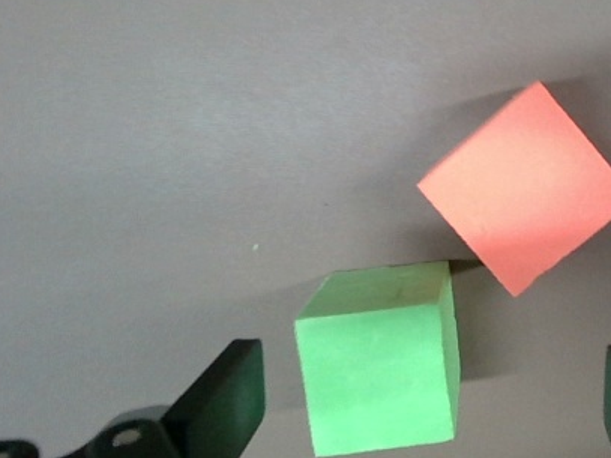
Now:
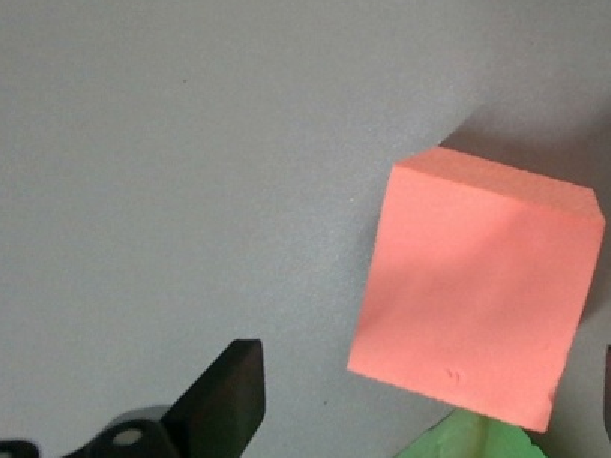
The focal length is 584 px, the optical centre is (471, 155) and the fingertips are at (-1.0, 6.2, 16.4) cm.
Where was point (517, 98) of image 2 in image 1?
[601, 91]
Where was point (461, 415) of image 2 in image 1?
[428, 267]
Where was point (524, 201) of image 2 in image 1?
[598, 158]
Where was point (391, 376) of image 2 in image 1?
[443, 207]
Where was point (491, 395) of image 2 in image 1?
[498, 255]
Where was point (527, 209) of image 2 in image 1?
[597, 163]
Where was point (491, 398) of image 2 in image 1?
[497, 257]
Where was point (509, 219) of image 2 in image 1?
[583, 162]
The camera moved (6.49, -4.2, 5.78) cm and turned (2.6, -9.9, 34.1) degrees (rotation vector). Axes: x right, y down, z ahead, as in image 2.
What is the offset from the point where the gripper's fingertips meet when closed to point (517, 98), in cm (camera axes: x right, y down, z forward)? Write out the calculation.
In image 1: (601, 91)
Lens distortion: small
Without the rotation = (601, 91) rotated by (-2.6, 9.9, -34.1) degrees = (650, 20)
Shift in x = 650 - 517 = 133 px
Pixels from centre = 650 - 471 = 179 px
Depth = (focal length * move right - pixels from centre * move ahead) / shift = (584 * 6.49 - 179 * 5.78) / 133 = (3790.16 - 1034.62) / 133 = 2755.54 / 133 = 20.7 cm
Right of the camera = (x - centre x) * depth / focal length = (517 - 471) * 20.7 / 584 = 1.6 cm
Down from the camera = (y - centre y) * depth / focal length = (98 - 155) * 20.7 / 584 = -2.0 cm
Offset = (right, down, depth) - fingertips = (1.6, -2.0, 20.7) - (-1.0, 6.2, 16.4) = (2.6, -8.2, 4.3) cm
Would the fingertips close on that exact spot? no
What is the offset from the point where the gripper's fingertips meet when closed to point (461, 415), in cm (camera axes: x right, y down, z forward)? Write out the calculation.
In image 1: (428, 267)
Lens distortion: small
Without the rotation = (428, 267) rotated by (-2.6, 9.9, -34.1) degrees = (603, 270)
Shift in y = 270 - 415 = -145 px
Pixels from centre = 270 - 155 = 115 px
Depth = (focal length * move down - pixels from centre * move ahead) / shift = (584 * (-4.2) - 115 * 5.78) / (-145) = (-2452.8 - 664.7) / (-145) = -3117.5 / (-145) = 21.5 cm
Right of the camera = (x - centre x) * depth / focal length = (461 - 471) * 21.5 / 584 = -0.4 cm
Down from the camera = (y - centre y) * depth / focal length = (415 - 155) * 21.5 / 584 = 9.6 cm
Offset = (right, down, depth) - fingertips = (-0.4, 9.6, 21.5) - (-1.0, 6.2, 16.4) = (0.6, 3.4, 5.1) cm
Would the fingertips close on that exact spot? no
